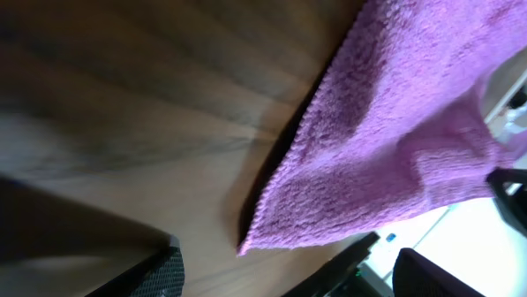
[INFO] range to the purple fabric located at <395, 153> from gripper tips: 13 centimetres
